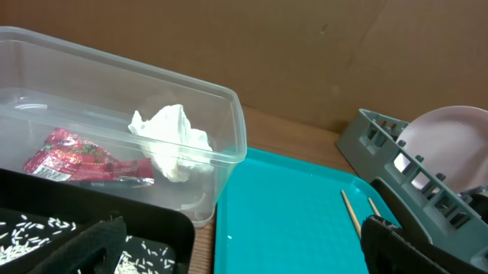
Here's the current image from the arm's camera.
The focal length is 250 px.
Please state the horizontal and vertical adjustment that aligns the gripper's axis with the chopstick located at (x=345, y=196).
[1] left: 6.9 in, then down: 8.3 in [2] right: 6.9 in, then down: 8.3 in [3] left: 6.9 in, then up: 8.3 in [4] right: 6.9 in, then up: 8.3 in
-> 2
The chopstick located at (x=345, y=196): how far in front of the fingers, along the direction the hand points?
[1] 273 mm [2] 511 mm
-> 1
